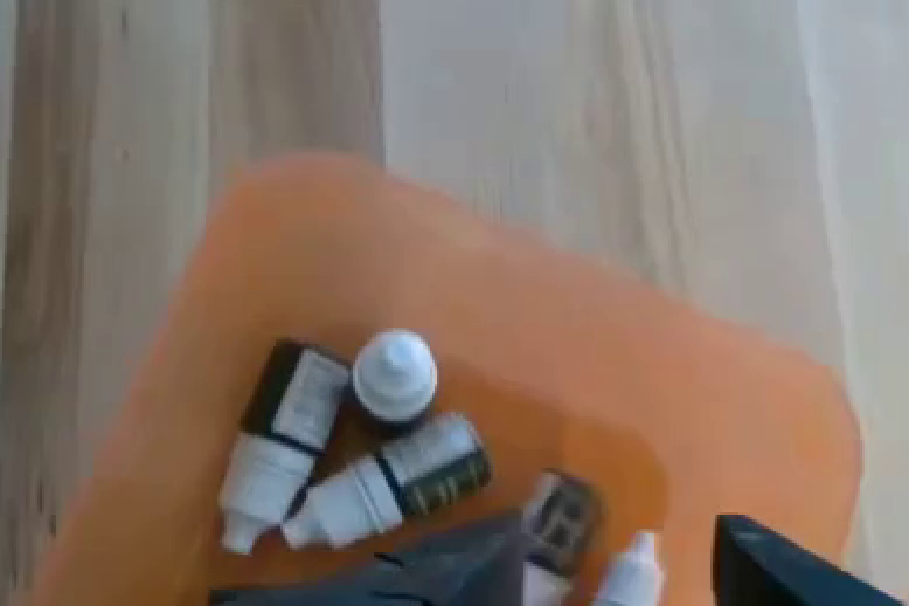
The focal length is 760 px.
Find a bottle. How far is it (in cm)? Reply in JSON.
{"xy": [304, 377], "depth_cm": 15.9}
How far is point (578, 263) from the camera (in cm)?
20.4
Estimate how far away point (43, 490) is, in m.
0.17
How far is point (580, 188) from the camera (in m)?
0.21
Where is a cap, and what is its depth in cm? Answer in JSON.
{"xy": [393, 377], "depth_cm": 15.4}
